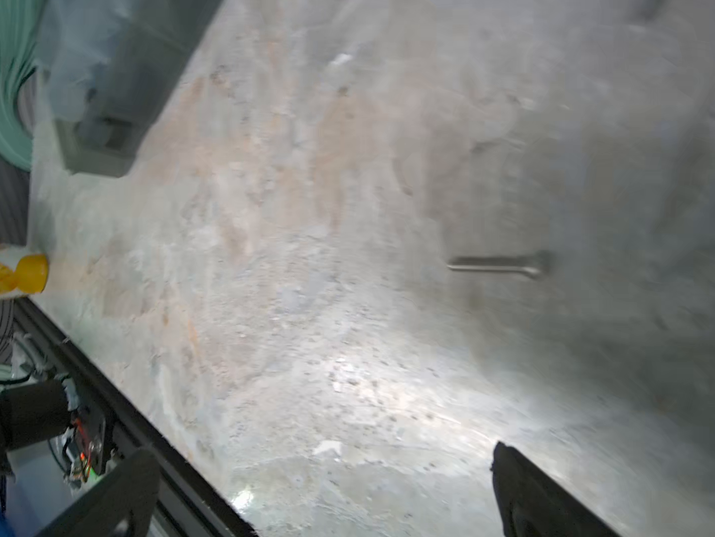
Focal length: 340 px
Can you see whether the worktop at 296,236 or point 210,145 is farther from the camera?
point 210,145
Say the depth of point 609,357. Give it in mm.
134 millimeters
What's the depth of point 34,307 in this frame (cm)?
47.5 centimeters
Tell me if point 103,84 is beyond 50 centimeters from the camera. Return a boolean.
false
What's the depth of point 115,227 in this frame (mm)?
335 millimeters
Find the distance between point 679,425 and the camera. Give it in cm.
12.5 centimeters
